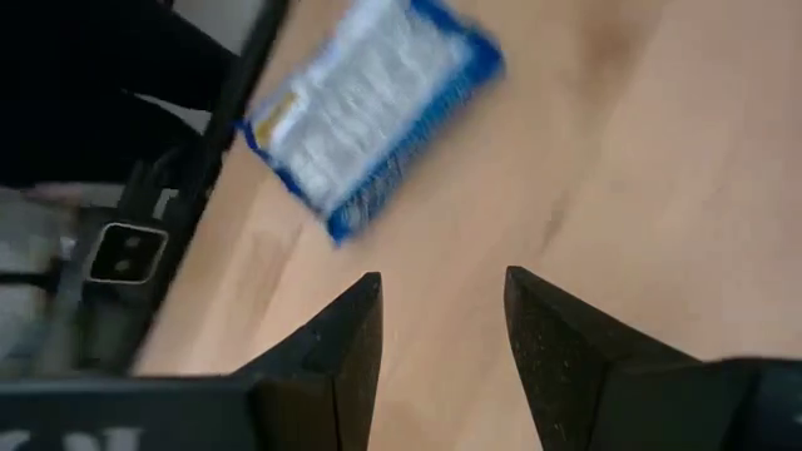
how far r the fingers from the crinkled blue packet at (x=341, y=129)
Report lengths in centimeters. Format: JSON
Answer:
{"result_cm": 14.9}
